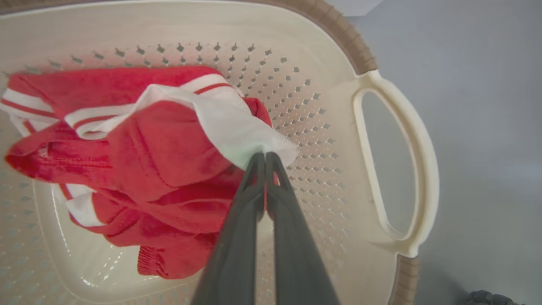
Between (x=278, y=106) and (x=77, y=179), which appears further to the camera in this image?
(x=278, y=106)

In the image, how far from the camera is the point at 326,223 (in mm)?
208

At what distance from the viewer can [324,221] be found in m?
0.21

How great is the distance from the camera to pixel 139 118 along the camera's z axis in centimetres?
13.9

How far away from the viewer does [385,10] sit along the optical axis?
34.0 cm

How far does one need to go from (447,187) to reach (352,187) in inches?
12.10

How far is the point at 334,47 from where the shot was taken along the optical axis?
0.14 meters

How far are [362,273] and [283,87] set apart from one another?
0.17m

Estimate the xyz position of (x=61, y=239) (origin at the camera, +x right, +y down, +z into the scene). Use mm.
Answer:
(-209, 93, 201)

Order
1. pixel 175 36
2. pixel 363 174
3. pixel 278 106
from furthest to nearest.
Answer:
pixel 278 106 → pixel 363 174 → pixel 175 36

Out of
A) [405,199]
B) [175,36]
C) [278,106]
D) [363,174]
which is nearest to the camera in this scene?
[175,36]

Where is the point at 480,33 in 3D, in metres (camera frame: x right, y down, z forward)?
(0.424, -0.228, 0.395)

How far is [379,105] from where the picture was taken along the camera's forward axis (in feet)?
1.07

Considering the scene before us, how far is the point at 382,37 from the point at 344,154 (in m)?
0.27

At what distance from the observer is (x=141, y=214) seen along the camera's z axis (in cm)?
15.5

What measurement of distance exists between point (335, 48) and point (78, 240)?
0.988 feet

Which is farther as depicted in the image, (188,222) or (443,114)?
(443,114)

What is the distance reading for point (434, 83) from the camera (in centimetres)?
36.0

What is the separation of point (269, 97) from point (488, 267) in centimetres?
53.7

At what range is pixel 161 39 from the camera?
0.13m

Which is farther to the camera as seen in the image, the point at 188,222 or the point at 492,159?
the point at 492,159

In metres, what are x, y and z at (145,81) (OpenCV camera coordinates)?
(-0.088, -0.047, 0.147)

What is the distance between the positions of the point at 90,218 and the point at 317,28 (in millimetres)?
208
